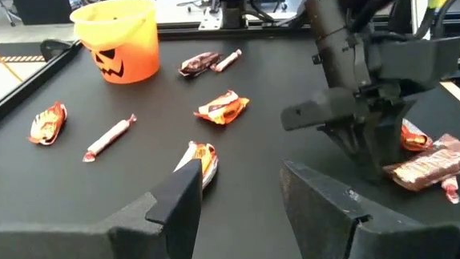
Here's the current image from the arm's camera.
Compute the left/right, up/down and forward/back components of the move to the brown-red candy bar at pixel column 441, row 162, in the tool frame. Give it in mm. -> The gripper should go 211 mm right, 61 mm down and 130 mm forward.
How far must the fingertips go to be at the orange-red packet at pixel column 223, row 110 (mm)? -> Looks like 253 mm.
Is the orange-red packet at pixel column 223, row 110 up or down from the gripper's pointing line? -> To aim directly at the orange-red packet at pixel column 223, row 110, the end effector must shift, in its own frame, down.
